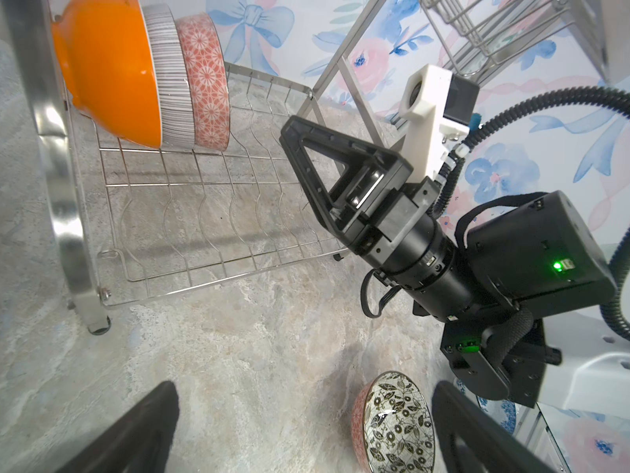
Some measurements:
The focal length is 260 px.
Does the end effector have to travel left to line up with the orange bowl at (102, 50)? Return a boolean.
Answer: True
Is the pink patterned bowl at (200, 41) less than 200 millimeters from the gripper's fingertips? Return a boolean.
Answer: False
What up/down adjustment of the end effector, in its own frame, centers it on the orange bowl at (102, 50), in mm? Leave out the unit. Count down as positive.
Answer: -117
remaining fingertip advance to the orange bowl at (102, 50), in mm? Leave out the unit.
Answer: 165
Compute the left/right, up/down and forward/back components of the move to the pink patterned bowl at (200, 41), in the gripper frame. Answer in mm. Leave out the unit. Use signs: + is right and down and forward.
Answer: [-89, -129, 211]
